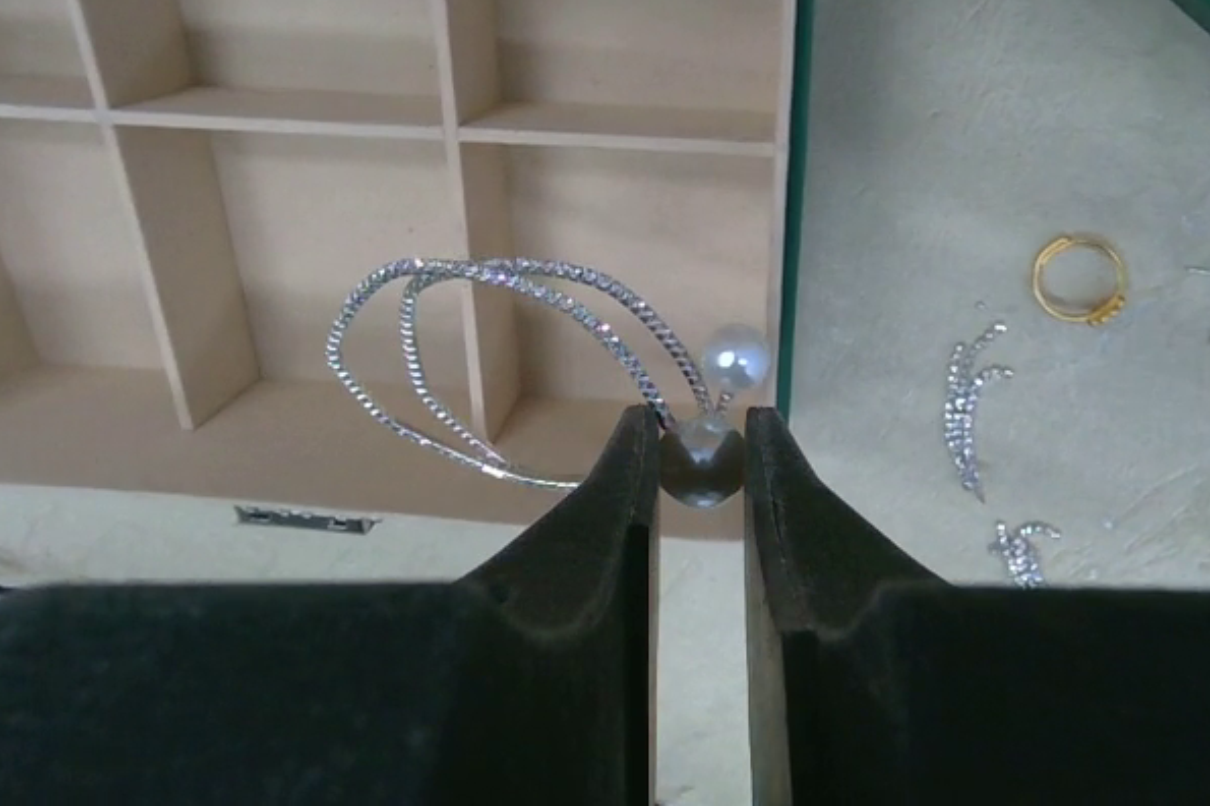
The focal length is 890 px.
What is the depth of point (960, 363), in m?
0.237
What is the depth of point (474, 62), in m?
0.193
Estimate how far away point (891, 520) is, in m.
0.261
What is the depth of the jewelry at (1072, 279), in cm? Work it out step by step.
Actual span ≈ 2.4 cm
Opposite edges: (1032, 276), (1125, 284)
Apparent span = √((1125 - 1032)² + (284 - 276)²) = 93 px
Distance = focal length · actual span / apparent span = 890 · 2.4 / 93 = 23.0 cm
